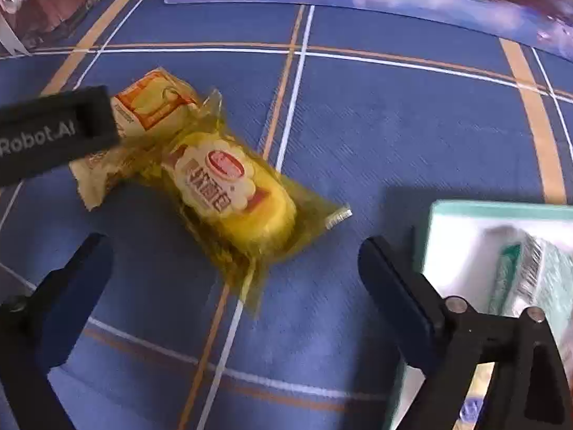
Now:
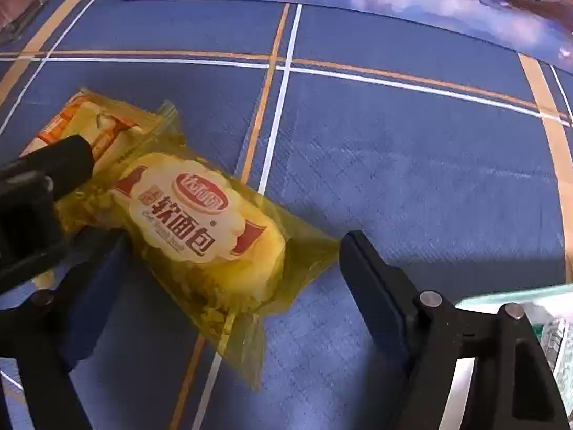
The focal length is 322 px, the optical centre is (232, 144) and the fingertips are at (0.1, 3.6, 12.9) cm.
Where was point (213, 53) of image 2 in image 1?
[243, 43]
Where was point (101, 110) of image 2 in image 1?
[169, 85]
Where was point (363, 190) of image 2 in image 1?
[362, 137]
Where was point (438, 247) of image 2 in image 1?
[426, 181]
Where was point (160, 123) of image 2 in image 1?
[208, 103]
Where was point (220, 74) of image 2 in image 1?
[249, 58]
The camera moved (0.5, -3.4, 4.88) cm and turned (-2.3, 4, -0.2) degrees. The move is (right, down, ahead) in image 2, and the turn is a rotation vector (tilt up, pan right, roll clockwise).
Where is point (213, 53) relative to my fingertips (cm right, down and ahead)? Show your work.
Same point in image 1: (243, 43)
Lens distortion: too large to triangulate
Depth by eye ≈ 20.7 cm
Right of the camera ≈ -1.3 cm
Down from the camera ≈ -6.0 cm
Offset = (right, down, depth) - fingertips = (-1.3, -6.0, 20.7) - (0.1, 3.6, 12.9) = (-1.4, -9.6, 7.8) cm
Between the fingers? no
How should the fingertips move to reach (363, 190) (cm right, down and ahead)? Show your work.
Same point in image 1: (362, 137)
Lens distortion: small
Without the rotation = (362, 137) rotated by (2.3, -4, 0.2) degrees = (337, 125)
Parallax in y = 125 - 190 = -65 px
Pixels from centre = 125 - 144 = -19 px
Depth = (focal length · move down - pixels from centre · move ahead) / parallax = (322 · (-3.4) - (-19) · 4.88) / (-65) = (-1094.8 - (-92.72)) / (-65) = -1002.08 / (-65) = 15.4 cm
Right of the camera ≈ 6.7 cm
Down from the camera ≈ 2.4 cm
Offset = (right, down, depth) - fingertips = (6.7, 2.4, 15.4) - (0.1, 3.6, 12.9) = (6.6, -1.2, 2.5) cm
Between the fingers? no
